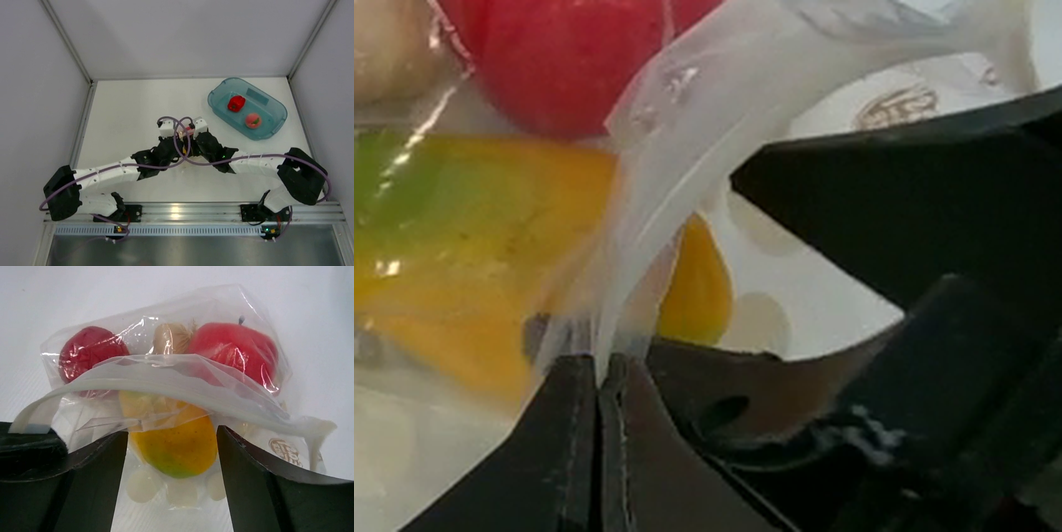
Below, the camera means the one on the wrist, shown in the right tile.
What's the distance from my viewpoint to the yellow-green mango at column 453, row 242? Looks like 227 mm.
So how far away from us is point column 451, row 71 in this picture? Roughly 242 mm from the viewpoint.
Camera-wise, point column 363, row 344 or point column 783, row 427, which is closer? Closer: point column 783, row 427
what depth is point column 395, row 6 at It's roughly 235 mm from the lens.
